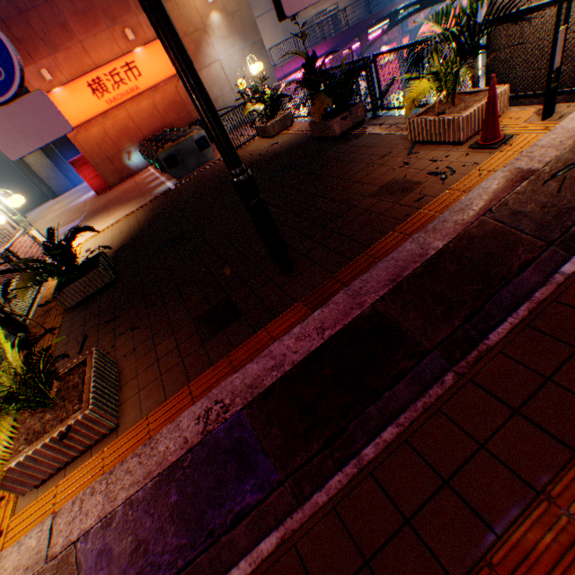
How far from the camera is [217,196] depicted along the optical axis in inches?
300

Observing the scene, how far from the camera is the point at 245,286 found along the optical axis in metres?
4.05

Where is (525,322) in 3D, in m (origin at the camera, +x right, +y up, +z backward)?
(1.97, -0.29, -2.38)

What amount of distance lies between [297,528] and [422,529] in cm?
81

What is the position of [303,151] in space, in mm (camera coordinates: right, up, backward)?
(411, 3562, -7523)

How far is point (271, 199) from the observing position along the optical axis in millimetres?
6004

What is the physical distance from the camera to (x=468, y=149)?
4.36 m

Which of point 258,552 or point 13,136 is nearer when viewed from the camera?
point 258,552

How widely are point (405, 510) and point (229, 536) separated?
49.1 inches

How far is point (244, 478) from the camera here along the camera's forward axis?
2250 mm

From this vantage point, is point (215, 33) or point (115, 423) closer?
point (115, 423)

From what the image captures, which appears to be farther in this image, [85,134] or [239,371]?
[85,134]

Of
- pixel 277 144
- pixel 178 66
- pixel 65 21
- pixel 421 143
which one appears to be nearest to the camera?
pixel 178 66

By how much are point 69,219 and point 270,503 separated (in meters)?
17.3

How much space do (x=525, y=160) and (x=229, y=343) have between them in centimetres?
422

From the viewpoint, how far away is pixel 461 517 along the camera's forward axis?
5.62ft

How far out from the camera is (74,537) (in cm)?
231

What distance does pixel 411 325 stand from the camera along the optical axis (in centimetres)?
263

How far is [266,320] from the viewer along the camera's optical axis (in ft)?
11.1

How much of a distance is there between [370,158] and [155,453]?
5665mm

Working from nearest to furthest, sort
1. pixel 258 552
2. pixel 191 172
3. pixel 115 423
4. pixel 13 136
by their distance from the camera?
pixel 258 552
pixel 13 136
pixel 115 423
pixel 191 172

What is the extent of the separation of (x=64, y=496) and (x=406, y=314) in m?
3.62

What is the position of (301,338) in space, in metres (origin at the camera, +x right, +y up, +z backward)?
(0.14, -0.51, -2.88)
